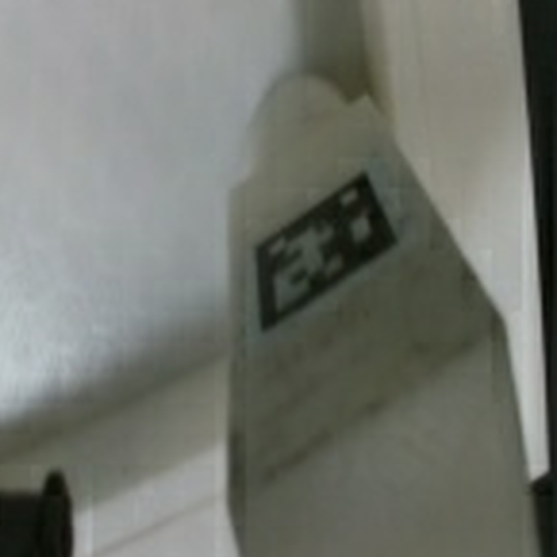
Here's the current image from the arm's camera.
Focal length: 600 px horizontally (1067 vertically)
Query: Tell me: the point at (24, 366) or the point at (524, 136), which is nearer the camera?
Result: Closer: the point at (524, 136)
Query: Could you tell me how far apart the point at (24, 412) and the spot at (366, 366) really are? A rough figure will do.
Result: Looks like 0.12 m.
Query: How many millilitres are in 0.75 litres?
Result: 750 ml
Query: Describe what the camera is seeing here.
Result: A blurry close-up of a pale, angular part carrying a printed black-and-white marker, with whitish surfaces around it and dark areas at the right edge and lower left.
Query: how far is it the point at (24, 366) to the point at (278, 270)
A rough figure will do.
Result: I'd say 0.09 m.
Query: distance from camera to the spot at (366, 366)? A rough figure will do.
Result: About 0.07 m.
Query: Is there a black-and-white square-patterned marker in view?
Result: Yes, there is one on the pale angular part.
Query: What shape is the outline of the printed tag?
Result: It's a four-sided shape, like a square seen at an angle.
